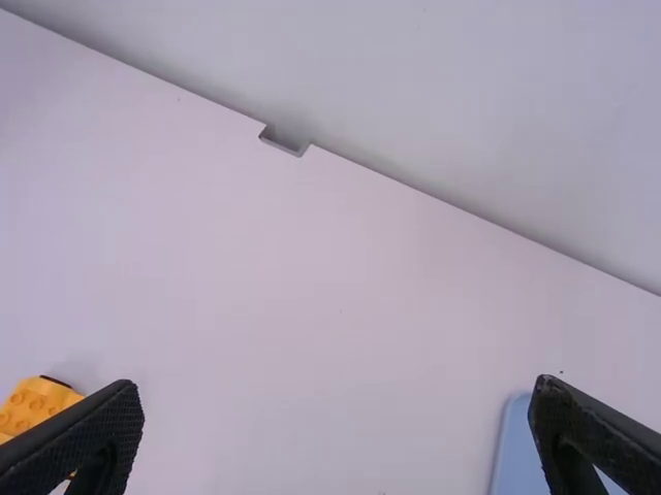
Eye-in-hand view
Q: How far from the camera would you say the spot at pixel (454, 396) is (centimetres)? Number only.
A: 40.3
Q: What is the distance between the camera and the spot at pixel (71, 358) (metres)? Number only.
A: 0.363
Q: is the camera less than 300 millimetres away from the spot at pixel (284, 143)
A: No
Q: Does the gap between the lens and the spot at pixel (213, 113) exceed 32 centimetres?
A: Yes
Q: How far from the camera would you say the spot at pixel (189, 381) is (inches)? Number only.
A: 14.6
